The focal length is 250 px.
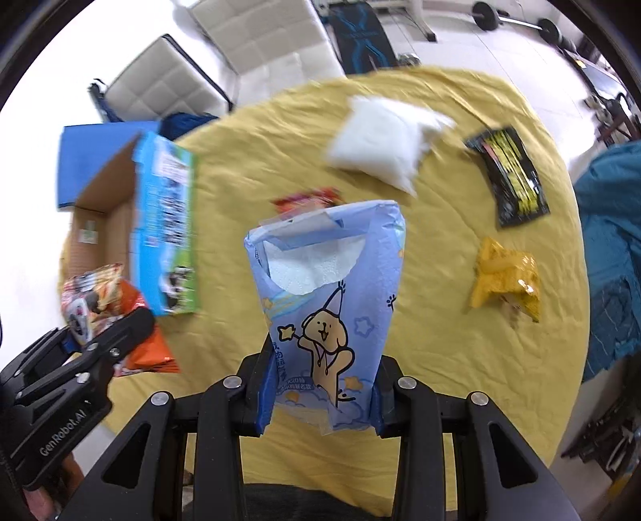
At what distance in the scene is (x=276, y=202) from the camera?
0.29 metres

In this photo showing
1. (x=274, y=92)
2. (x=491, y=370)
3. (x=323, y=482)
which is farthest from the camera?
(x=274, y=92)

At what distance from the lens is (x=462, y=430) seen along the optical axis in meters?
0.06

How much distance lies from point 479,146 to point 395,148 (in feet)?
0.36

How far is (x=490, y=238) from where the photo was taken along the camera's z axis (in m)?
0.21

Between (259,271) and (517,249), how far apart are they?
26.3cm

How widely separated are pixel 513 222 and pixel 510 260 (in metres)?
0.05

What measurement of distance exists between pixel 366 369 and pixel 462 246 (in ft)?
0.67

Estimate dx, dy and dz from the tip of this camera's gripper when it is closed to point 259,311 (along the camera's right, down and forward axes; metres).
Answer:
(-0.075, 0.012, 0.162)

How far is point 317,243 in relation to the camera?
0.289 ft

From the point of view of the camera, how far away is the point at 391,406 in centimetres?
7.1

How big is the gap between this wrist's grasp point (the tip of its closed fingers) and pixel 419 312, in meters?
0.15

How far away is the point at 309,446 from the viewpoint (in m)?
0.26

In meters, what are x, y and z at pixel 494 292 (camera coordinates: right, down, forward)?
(0.179, 0.022, 0.207)

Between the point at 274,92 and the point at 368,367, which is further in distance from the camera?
the point at 274,92

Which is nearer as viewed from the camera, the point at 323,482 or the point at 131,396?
the point at 323,482

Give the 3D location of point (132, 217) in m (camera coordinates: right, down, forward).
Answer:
(-0.378, -0.108, 0.385)

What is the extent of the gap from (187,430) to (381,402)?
0.222ft

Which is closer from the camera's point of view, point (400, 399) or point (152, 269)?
point (400, 399)

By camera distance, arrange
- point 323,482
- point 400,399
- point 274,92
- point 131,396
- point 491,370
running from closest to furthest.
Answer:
point 400,399 < point 491,370 < point 323,482 < point 131,396 < point 274,92

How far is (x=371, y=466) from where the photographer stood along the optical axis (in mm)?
238

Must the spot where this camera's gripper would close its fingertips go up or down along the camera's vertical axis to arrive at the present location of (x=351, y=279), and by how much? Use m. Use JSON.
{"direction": "up", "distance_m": 0.034}

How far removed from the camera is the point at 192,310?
308 mm

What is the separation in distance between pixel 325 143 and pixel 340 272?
0.25m

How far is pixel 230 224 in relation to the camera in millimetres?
312

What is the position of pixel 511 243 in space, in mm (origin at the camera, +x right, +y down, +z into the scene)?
(208, -30, 208)

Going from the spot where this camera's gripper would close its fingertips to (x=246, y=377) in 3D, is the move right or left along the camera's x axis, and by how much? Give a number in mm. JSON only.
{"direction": "left", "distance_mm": 28}
